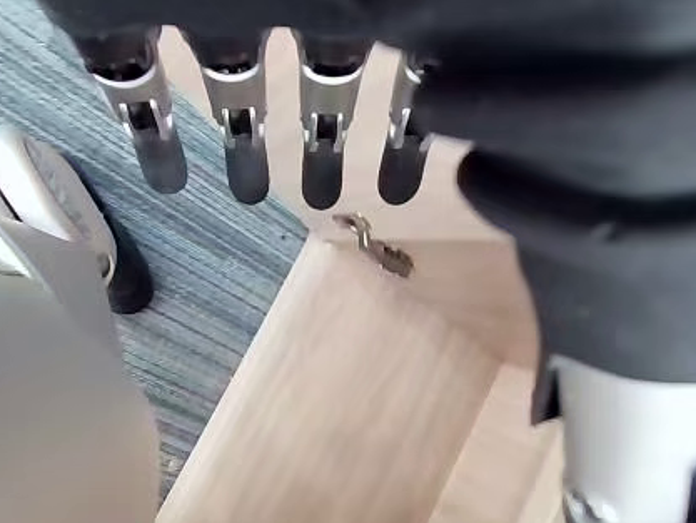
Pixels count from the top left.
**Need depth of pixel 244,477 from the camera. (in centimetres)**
58.1 centimetres, roughly.

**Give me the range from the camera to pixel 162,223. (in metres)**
About 0.586 metres from the camera.

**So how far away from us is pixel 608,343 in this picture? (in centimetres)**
6.4 centimetres from the camera.

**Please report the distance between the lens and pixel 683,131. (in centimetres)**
It's about 4.7 centimetres away.

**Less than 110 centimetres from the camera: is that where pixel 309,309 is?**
yes

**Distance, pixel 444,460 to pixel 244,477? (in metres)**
Roughly 0.300 metres in a straight line.

